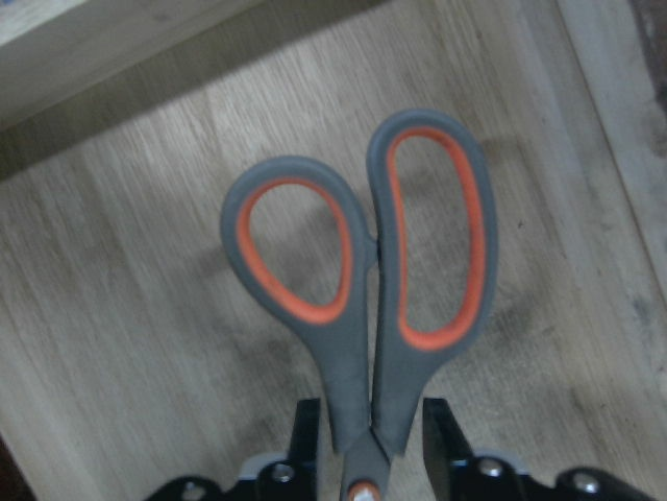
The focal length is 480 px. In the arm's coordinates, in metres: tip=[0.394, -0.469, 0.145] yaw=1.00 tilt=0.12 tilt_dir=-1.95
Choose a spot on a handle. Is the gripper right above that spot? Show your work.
Handle: pixel (403, 347)
Going straight down, the gripper lands at: (371, 427)
Error right in the image ~ 0.011 m
Error up in the image ~ 0.032 m
Image right, in the arm's axes = (cos(yaw), sin(yaw)) = (cos(1.00), sin(1.00)) = (0.540, 0.841)
Image up, in the arm's axes = (-sin(yaw), cos(yaw)) = (-0.841, 0.540)
Move = error right * image right + error up * image up = 0.011 * (0.540, 0.841) + 0.032 * (-0.841, 0.540) = (-0.021, 0.027) m
Goal = tip + move = (0.394, -0.469) + (-0.021, 0.027) = (0.373, -0.442) m
Distance to move = sqrt((-0.021)**2 + 0.027**2) = 0.034 m
Lined up (within 0.02 m)? 0.034 >= 0.02, so no
